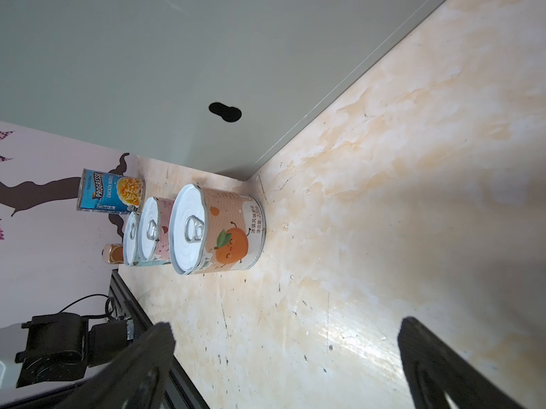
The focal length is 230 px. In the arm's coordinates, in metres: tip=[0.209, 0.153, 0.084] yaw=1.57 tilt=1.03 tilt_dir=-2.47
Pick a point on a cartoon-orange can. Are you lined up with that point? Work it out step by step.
Cartoon-orange can: at (227, 231)
Spot straight below the gripper: (368, 308)
Gap right in the image ≈ -0.097 m
Gap up in the image ≈ 0.049 m
Image right, in the arm's axes = (cos(yaw), sin(yaw)) = (cos(1.57), sin(1.57)) = (0.001, 1.000)
Image up, in the arm's axes = (-sin(yaw), cos(yaw)) = (-1.000, 0.001)
Move = gap right × image right + gap up × image up = -0.097 × (0.001, 1.000) + 0.049 × (-1.000, 0.001) = (-0.049, -0.097) m
Goal = tip + move = (0.209, 0.153) + (-0.049, -0.097) = (0.160, 0.056) m
Distance to move = √((-0.049)² + (-0.097)²) = 0.109 m
Lined up (within 0.02 m)? 0.109 ≥ 0.02, so no
